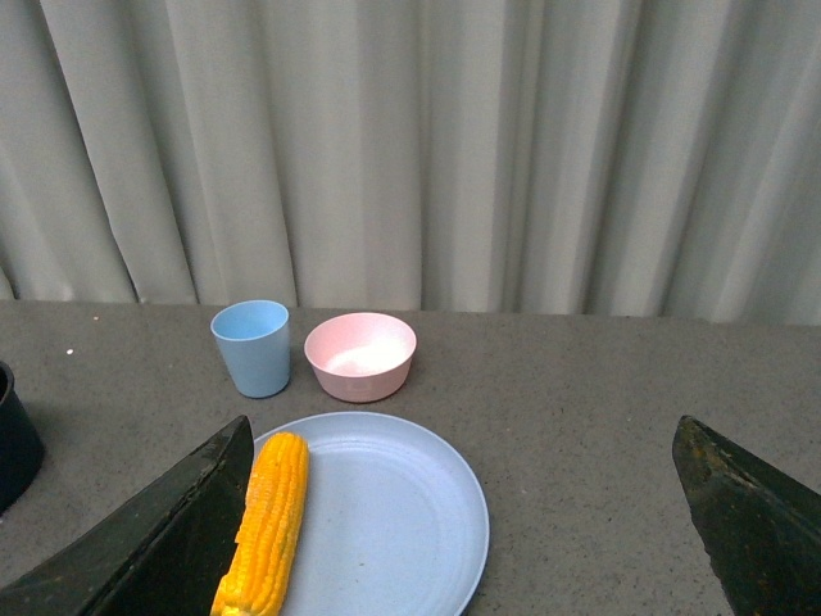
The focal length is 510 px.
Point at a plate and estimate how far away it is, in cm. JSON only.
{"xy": [394, 538], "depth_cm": 38.8}
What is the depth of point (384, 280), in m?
0.68
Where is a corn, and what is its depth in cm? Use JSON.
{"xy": [252, 589], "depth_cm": 31.1}
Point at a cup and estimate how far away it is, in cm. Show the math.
Location: (261, 365)
Edge pixels: (250, 300), (250, 397)
Span in the image = 397 - 300 = 97 px
Physical span ≈ 10.2 cm
Distance from the camera = focal length · physical span / span in the image = 510 · 10.2 / 97 = 53.6 cm
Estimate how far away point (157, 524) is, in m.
0.07
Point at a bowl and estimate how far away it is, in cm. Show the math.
Location: (357, 352)
Edge pixels: (307, 357), (411, 357)
Span in the image = 411 - 307 = 104 px
Physical span ≈ 11.2 cm
Distance from the camera = focal length · physical span / span in the image = 510 · 11.2 / 104 = 54.9 cm
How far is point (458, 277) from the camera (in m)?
0.68
